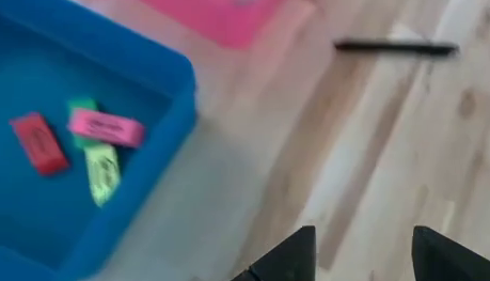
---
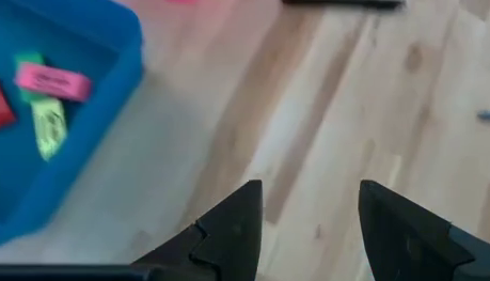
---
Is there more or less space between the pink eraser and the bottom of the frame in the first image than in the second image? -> Less
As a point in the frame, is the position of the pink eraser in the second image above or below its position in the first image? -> Above
